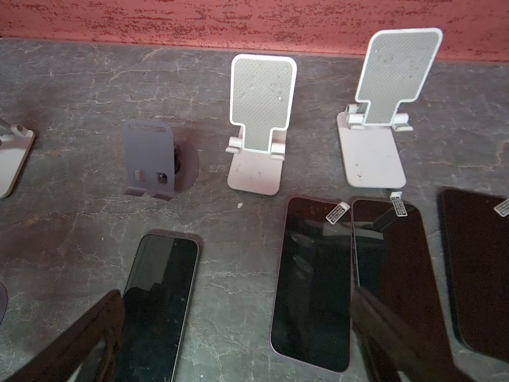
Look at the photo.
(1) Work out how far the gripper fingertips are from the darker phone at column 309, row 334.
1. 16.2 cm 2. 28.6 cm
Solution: 1
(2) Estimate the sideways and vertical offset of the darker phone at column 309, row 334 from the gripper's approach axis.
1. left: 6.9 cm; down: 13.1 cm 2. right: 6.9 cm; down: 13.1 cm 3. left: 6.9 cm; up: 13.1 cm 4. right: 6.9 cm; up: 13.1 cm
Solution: 2
